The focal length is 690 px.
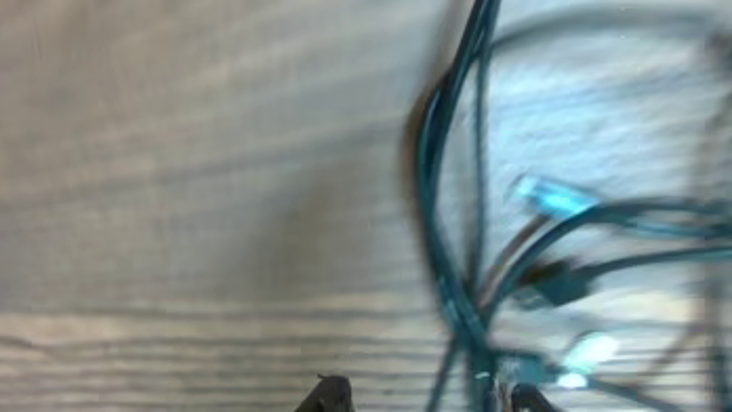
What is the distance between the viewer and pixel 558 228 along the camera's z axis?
0.809 feet

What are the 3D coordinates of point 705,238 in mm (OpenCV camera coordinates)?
(126, 12, 243)

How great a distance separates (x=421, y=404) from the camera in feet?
0.831

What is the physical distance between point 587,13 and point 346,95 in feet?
0.310

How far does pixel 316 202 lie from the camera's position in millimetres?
253

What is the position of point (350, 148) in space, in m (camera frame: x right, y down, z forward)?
(-0.005, -0.021, 0.252)

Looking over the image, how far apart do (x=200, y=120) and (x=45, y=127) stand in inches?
2.23

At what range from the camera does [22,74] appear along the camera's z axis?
0.260m

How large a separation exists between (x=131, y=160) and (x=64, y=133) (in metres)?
0.026

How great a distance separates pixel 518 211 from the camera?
248mm

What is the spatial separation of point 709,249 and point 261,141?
170 millimetres

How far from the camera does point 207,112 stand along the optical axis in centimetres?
25.5

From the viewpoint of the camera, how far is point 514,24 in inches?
9.65

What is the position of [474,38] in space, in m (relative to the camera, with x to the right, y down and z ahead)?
(0.040, -0.062, 0.246)

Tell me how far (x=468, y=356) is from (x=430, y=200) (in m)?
0.059

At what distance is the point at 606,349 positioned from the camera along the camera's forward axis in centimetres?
24.7

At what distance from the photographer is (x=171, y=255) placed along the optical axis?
0.847ft

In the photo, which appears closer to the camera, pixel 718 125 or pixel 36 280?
pixel 718 125

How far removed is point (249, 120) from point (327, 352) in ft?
0.292
